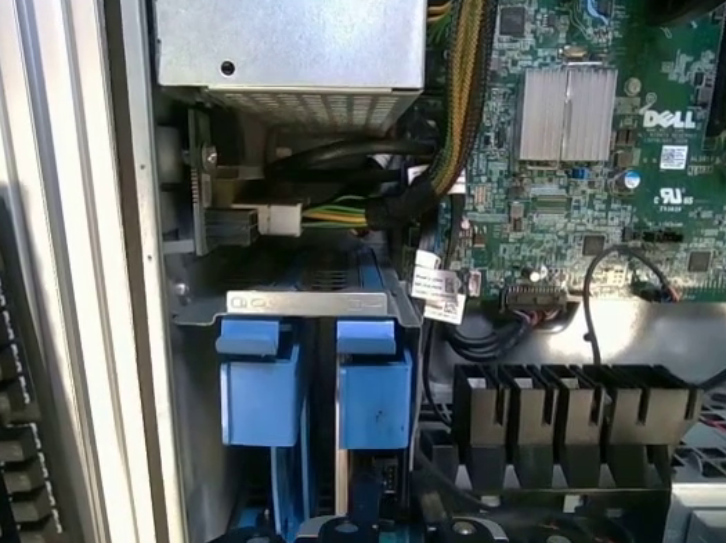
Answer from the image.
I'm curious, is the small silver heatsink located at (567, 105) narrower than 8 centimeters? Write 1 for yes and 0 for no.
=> 1
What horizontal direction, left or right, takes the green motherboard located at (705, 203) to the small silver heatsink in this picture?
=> left
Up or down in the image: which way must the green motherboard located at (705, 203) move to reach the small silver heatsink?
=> up
